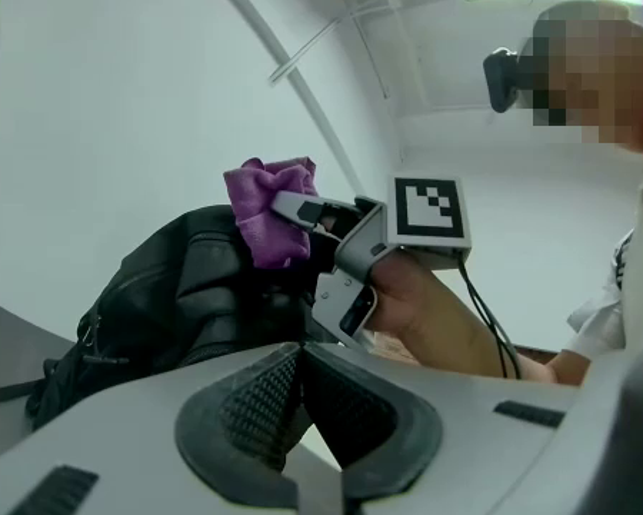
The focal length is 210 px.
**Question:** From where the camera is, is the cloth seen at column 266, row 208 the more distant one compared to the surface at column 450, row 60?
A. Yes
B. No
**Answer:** B. No

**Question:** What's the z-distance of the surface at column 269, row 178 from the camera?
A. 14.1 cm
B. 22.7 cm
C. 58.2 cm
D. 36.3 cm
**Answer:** B. 22.7 cm

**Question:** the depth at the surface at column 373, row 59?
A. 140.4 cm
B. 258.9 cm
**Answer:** A. 140.4 cm

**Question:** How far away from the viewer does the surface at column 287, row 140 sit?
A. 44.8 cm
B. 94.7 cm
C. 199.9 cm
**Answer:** B. 94.7 cm

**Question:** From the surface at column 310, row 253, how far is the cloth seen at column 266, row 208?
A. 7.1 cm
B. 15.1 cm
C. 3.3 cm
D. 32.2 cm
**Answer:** A. 7.1 cm

